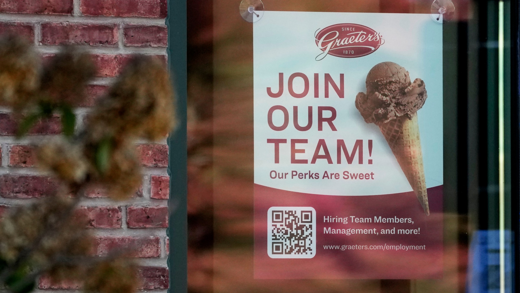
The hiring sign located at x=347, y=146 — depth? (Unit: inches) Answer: 55.4
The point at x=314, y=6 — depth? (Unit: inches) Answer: 55.3
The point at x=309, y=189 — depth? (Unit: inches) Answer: 55.2
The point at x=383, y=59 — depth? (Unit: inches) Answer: 55.5
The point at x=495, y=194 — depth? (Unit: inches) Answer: 57.1
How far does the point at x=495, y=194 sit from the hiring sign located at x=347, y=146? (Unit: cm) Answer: 37.7
